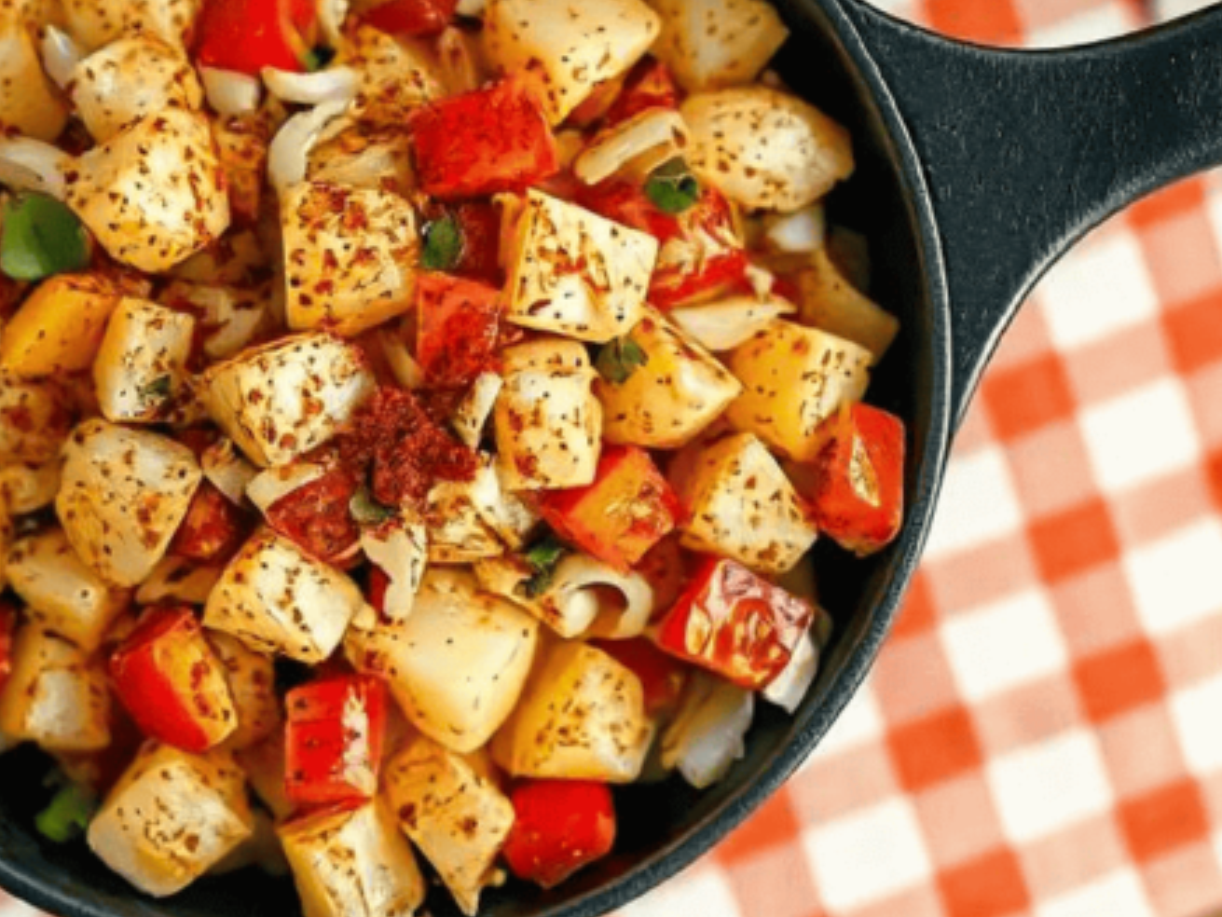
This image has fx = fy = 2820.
The physical width of the diced potato at pixel <451, 661> comes out to 2.9 centimetres.
Between the cast iron skillet at pixel <873, 74> and the diced potato at pixel <451, 661>, the distance is 13.1 centimetres.
